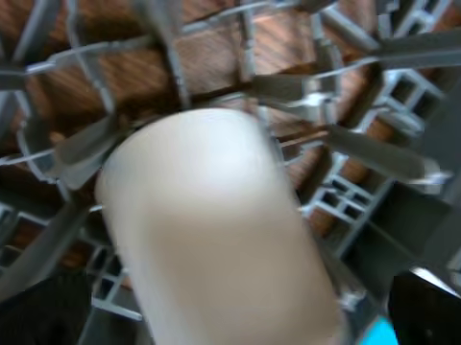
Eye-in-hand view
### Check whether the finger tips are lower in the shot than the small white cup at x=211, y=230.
Yes.

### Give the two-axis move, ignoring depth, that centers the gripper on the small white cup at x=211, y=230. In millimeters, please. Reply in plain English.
Adjust 8 mm to the left and 16 mm up.

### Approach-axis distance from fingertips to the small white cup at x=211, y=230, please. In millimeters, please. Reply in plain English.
Estimated 5 mm.

